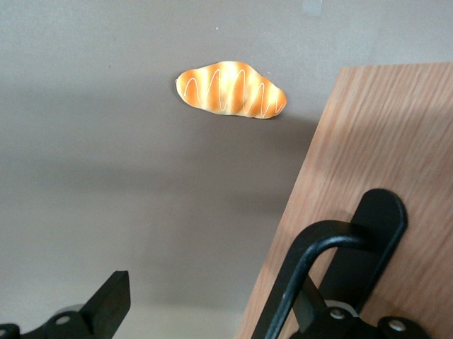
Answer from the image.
For which would a laser rangefinder at the camera measure a shorter light flight time: the black bar handle or the croissant toy? The black bar handle.
A curtain is raised over the photo from its bottom edge. Which of the black bar handle or the croissant toy gets covered first? The black bar handle.
Would the croissant toy need a longer hook than the black bar handle to pull it in to the camera? Yes.
If this image were a map with north pointing up, which of the croissant toy or the black bar handle would lie further north? The croissant toy.
